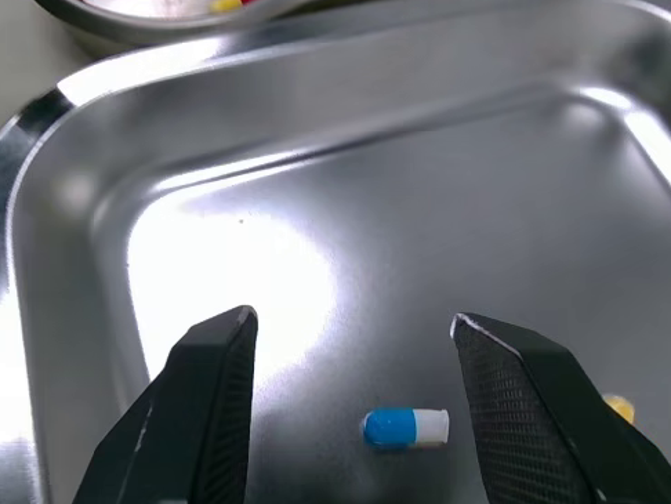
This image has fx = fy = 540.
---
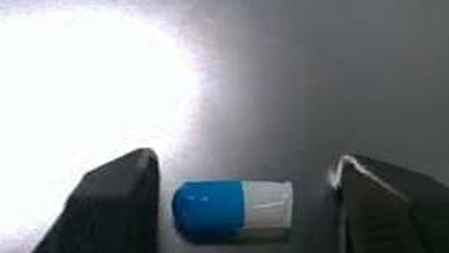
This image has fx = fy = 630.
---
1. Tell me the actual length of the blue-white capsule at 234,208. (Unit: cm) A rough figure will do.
Around 2 cm
